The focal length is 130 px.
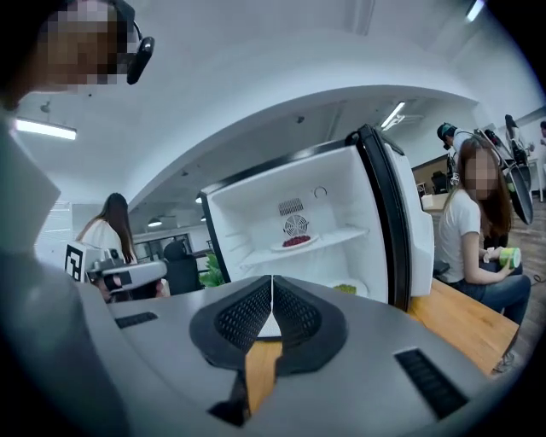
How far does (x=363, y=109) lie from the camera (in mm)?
2293

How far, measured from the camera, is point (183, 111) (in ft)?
4.11

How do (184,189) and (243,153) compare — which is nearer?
(243,153)

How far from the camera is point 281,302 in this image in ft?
0.29

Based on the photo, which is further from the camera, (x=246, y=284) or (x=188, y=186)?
(x=188, y=186)

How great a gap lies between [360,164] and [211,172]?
396.7 cm

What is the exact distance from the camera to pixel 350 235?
291 millimetres

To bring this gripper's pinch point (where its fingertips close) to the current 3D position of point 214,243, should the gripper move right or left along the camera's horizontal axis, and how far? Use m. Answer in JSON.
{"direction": "left", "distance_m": 0.141}

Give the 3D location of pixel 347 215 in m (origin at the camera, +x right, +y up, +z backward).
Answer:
(0.241, 0.000, -0.383)

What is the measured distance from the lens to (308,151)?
26.5 cm

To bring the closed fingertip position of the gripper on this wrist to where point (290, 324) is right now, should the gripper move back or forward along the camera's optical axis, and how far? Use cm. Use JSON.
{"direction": "back", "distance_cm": 2.9}

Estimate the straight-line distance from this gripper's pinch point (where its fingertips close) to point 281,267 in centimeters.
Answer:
41.5

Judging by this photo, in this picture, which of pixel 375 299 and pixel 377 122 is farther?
pixel 377 122

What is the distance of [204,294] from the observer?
0.07 meters

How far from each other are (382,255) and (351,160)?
235 millimetres

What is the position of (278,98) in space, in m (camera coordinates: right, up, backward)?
(0.055, 1.171, -1.032)

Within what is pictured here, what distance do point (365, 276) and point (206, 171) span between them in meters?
3.96

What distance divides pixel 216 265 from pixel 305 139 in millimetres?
3726

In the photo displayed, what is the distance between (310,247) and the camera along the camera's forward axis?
12.30 inches

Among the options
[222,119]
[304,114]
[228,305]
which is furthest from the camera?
[304,114]

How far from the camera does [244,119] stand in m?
1.13

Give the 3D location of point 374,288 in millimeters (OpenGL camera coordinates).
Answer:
(291, -210, -287)

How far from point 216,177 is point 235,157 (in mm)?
1070

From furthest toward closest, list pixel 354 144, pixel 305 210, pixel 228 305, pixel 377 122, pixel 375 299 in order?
pixel 377 122
pixel 305 210
pixel 375 299
pixel 354 144
pixel 228 305

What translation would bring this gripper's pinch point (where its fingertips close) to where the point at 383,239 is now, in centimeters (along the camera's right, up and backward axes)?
(25.7, -0.1, -13.2)

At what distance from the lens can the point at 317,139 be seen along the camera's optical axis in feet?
10.98

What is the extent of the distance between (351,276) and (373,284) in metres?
0.13
